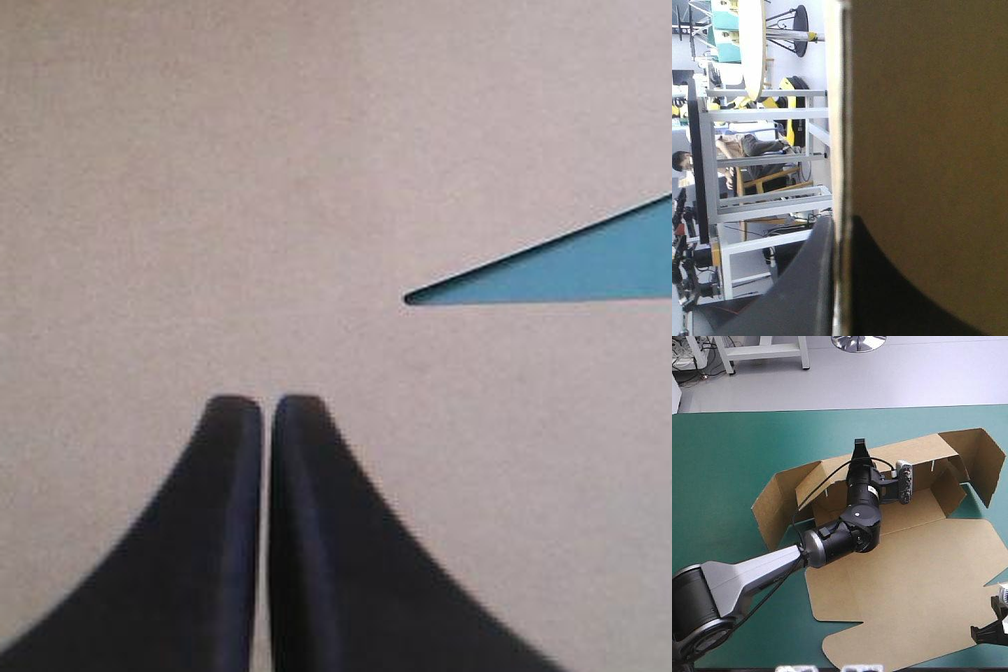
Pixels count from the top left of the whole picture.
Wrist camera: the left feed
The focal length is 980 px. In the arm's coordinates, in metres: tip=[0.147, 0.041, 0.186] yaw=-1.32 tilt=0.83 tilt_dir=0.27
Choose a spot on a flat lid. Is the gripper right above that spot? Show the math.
Flat lid: at (114, 75)
Where the gripper would land: (263, 568)
Offset right in the image ≈ -0.041 m
Offset up in the image ≈ 0.124 m
Image right, in the arm's axes = (cos(yaw), sin(yaw)) = (cos(-1.32), sin(-1.32)) = (0.248, -0.969)
Image up, in the arm's axes = (-sin(yaw), cos(yaw)) = (0.969, 0.248)
Move = offset right · image right + offset up · image up = -0.041 · (0.248, -0.969) + 0.124 · (0.969, 0.248) = (0.110, 0.070) m
Goal = tip + move = (0.147, 0.041) + (0.110, 0.070) = (0.257, 0.111) m
Length of the move = √(0.110² + 0.070²) = 0.130 m
Lined up (within 0.02 m)? 0.130 ≥ 0.02, so no
